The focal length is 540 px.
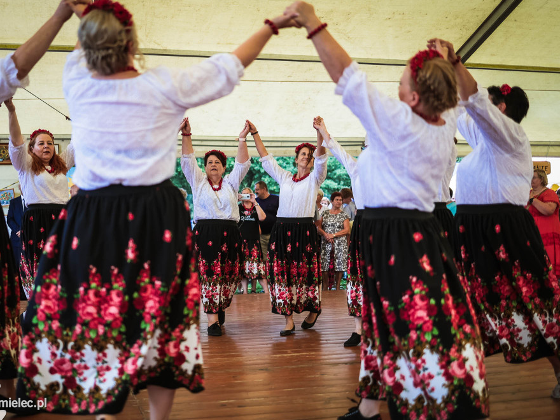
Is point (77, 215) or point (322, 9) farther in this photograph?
point (322, 9)

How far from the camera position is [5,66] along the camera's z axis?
1884 millimetres

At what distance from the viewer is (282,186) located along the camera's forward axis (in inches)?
183

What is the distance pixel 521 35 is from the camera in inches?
280

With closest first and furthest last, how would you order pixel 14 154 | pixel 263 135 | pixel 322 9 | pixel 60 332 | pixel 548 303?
pixel 60 332
pixel 548 303
pixel 14 154
pixel 322 9
pixel 263 135

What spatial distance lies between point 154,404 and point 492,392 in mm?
1725

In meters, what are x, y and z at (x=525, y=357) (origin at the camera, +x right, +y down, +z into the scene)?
(1.13, 0.68, 2.50)

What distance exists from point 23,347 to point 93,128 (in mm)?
727

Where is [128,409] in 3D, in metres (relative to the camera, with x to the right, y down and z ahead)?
(-0.68, 0.89, 2.38)

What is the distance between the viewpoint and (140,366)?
165 centimetres

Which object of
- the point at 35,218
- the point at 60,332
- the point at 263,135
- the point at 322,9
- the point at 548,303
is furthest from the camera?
the point at 263,135

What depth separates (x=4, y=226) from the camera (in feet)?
7.88

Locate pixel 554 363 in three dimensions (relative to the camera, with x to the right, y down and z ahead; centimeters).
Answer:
(127, 71, 252)

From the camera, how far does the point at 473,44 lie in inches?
274

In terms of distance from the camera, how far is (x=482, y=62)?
23.9ft

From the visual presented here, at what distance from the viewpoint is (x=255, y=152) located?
9.07 meters

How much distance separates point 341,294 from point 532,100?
162 inches

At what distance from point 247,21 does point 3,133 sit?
12.6ft

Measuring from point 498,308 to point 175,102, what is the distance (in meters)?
1.82

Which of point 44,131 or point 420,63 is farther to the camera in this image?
point 44,131

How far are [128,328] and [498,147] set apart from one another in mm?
1801

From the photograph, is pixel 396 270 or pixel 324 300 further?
pixel 324 300

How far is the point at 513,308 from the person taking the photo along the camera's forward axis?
2.54 meters
